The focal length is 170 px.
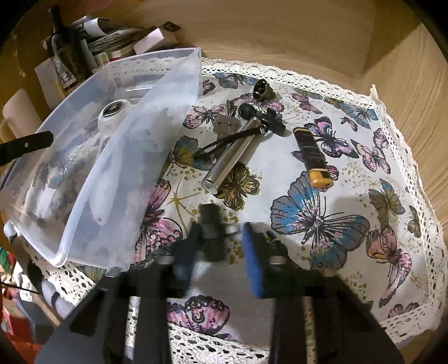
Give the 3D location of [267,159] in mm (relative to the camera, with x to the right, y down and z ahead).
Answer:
(47, -26, 164)

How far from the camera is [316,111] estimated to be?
0.213 m

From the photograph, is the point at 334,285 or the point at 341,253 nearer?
the point at 334,285

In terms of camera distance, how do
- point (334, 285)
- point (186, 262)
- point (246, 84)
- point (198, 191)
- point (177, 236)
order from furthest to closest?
point (246, 84), point (198, 191), point (177, 236), point (186, 262), point (334, 285)

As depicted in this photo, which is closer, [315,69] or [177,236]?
[177,236]

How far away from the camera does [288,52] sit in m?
0.264

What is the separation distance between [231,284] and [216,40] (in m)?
0.419

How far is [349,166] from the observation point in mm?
157

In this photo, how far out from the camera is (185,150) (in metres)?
0.169

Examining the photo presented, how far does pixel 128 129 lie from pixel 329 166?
0.186 m

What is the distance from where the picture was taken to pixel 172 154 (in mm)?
168

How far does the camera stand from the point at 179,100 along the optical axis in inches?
6.51

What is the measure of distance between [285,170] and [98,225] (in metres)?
0.155

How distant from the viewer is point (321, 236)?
4.65 inches

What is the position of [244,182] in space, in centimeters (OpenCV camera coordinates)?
(2.2, -0.3, 15.0)

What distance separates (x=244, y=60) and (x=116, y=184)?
37.0cm

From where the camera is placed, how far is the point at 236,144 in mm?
159
